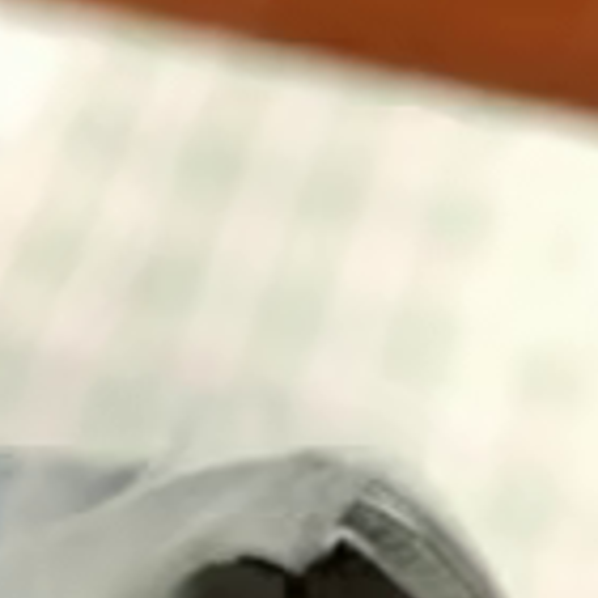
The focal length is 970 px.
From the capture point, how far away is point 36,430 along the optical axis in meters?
0.544

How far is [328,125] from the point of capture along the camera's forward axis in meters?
0.608

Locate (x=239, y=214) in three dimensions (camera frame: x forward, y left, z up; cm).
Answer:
(59.1, 3.6, 5.1)

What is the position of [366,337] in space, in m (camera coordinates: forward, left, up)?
(0.557, -0.039, -0.022)

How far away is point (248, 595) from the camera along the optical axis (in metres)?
0.152

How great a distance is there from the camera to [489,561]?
0.505 m

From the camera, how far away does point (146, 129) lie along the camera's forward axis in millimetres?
616

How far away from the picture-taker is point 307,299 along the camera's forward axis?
0.567m

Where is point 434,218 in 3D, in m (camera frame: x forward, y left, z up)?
(0.582, -0.080, 0.048)

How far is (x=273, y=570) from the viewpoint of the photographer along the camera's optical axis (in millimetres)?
165

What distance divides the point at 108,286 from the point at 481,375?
0.224m

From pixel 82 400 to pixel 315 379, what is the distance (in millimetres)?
133

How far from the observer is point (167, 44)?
0.644 meters

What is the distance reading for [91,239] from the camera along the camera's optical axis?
59.0 centimetres

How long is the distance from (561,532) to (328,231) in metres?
0.217

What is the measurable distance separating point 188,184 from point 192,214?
0.020 metres

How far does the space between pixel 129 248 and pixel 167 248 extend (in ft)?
0.076

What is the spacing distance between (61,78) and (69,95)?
0.59 inches
